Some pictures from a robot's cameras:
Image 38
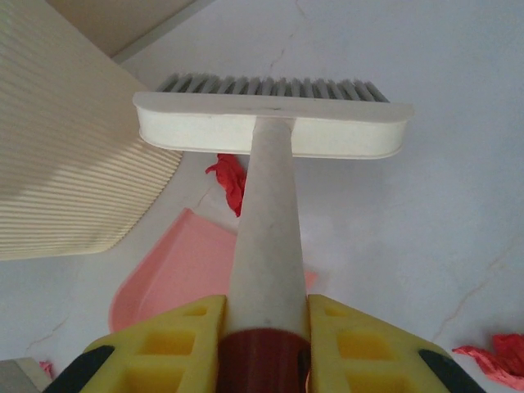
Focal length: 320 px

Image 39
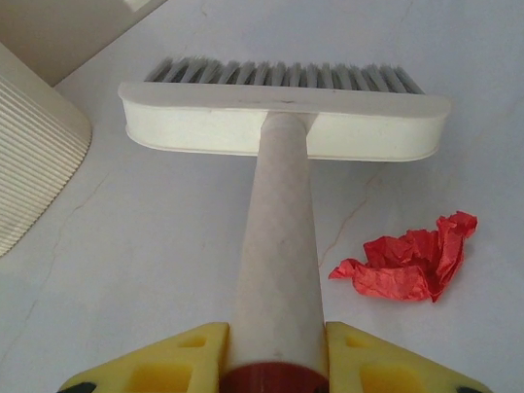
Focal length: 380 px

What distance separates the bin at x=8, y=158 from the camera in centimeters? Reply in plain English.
It's about 34.9 cm away.

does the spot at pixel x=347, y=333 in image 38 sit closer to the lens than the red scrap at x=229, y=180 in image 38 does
Yes

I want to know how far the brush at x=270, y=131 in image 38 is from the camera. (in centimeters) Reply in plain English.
About 15.2 cm from the camera.

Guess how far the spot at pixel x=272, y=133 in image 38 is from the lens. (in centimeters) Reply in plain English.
Somewhere near 14.9 cm.

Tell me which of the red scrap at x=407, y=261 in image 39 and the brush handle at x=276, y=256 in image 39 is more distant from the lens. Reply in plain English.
The red scrap, by depth.

